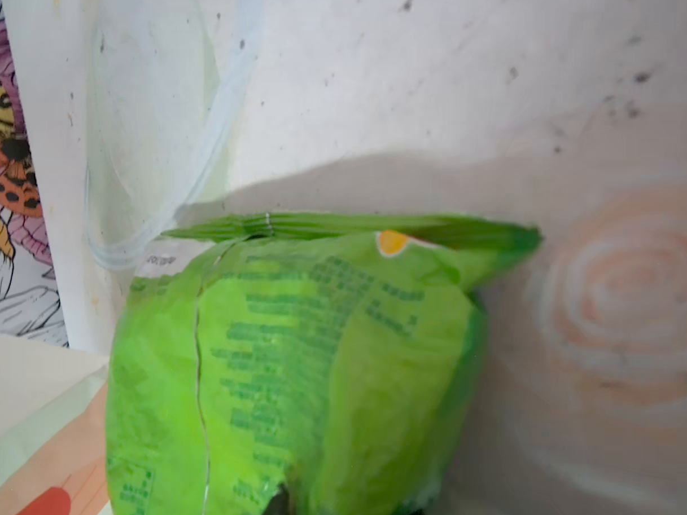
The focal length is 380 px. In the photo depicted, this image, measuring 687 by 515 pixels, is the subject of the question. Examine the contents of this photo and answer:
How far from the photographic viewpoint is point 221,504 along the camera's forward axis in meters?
0.094

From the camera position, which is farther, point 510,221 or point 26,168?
point 26,168

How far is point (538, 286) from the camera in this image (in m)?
0.083

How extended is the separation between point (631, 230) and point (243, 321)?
0.083 m

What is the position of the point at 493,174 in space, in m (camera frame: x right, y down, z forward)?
(0.034, -0.017, 0.088)

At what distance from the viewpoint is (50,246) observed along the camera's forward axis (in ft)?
1.415

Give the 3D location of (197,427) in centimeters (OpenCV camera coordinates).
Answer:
(-4.1, 4.5, 10.1)

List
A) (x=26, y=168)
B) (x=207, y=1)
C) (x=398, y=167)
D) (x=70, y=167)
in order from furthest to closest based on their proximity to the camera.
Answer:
1. (x=26, y=168)
2. (x=70, y=167)
3. (x=207, y=1)
4. (x=398, y=167)

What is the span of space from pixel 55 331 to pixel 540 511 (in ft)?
1.854

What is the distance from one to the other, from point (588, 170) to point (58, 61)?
0.380m

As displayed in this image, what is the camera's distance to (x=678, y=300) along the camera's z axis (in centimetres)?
6.7

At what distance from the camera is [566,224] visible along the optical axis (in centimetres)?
7.9

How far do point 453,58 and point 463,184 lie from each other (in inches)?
1.06

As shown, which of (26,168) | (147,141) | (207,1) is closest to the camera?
(207,1)

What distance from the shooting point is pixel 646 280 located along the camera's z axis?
0.070m

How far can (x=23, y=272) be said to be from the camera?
0.454 meters

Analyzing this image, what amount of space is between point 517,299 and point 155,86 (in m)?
0.198

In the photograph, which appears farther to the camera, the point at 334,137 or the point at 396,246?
the point at 334,137

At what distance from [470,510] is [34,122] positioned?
49.8cm

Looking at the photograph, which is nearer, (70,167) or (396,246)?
(396,246)

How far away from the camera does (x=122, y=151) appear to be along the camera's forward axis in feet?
0.800

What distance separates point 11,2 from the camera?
1.291 ft

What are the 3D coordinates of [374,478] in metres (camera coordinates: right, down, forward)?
(0.006, 0.038, 0.065)
